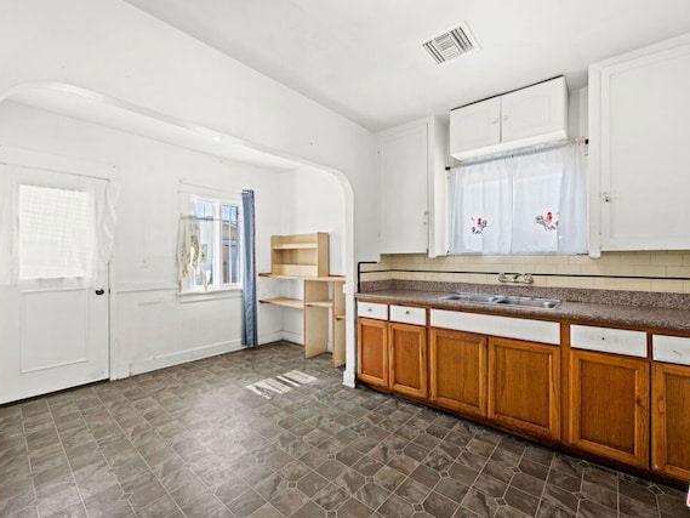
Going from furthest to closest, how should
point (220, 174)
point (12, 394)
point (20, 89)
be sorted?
1. point (220, 174)
2. point (12, 394)
3. point (20, 89)

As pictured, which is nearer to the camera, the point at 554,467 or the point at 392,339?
the point at 554,467

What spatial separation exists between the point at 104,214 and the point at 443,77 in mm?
3551

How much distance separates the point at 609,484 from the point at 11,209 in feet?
16.1

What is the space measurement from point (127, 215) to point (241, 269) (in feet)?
4.88

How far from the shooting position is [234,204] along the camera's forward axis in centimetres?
455

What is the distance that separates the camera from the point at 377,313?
9.77 feet

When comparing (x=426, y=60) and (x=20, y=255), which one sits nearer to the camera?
(x=426, y=60)

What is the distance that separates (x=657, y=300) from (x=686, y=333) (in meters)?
0.68

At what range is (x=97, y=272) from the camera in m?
3.43

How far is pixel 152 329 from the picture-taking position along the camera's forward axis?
3.78m

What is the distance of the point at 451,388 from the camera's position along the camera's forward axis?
2.50 meters

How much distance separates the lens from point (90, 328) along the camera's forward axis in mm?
3395

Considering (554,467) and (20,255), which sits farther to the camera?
(20,255)

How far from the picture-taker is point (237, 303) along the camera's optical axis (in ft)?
15.0

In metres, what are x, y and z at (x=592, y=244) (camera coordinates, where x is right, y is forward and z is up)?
(1.75, 2.20, 0.10)

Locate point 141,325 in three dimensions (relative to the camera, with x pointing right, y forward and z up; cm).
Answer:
(-227, 370, -75)

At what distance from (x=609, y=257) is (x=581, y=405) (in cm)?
116

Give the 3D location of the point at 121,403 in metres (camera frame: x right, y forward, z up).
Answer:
(-1.96, 2.93, -1.28)

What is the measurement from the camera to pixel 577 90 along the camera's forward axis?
248 cm

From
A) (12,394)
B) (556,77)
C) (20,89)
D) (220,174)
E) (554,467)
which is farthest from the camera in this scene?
(220,174)

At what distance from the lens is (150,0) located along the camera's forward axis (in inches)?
67.5

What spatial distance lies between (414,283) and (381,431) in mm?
1577
